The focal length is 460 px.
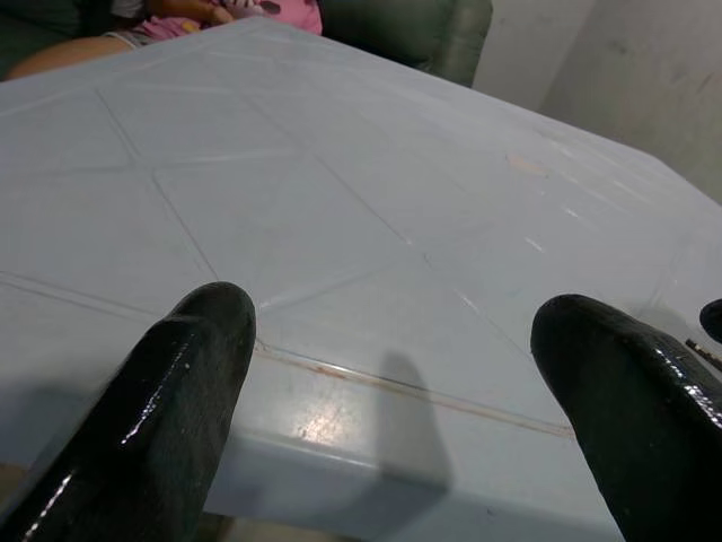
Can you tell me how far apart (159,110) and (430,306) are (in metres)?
0.22

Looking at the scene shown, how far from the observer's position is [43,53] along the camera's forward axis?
2.910 feet

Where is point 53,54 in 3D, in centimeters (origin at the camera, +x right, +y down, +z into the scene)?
(-61.2, -42.2, 89.5)

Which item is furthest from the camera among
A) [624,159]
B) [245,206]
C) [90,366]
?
[624,159]

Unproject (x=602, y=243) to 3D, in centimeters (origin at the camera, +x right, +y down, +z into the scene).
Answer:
(18.9, -2.2, 37.0)

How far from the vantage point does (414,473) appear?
0.14 meters

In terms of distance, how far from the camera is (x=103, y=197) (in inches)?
7.75

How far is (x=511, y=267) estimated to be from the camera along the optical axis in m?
0.28

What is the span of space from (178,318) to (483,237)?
0.25m

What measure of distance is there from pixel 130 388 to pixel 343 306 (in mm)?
131

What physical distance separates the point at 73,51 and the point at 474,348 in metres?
1.07

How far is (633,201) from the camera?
1.703 feet

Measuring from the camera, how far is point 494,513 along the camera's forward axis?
5.68 inches

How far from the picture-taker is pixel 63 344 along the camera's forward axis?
0.432ft

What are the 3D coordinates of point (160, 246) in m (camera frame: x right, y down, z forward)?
(-0.082, -0.010, 0.183)

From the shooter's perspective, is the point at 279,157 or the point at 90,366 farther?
the point at 279,157

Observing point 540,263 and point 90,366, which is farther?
point 540,263

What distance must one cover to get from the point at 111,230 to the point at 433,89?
0.60 metres

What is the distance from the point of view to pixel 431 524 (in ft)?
0.48

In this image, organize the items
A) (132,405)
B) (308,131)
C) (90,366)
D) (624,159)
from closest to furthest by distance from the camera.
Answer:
(132,405) < (90,366) < (308,131) < (624,159)

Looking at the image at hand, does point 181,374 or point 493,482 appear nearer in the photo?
point 181,374

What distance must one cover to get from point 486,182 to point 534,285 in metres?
0.16

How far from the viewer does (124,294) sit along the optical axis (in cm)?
15.6
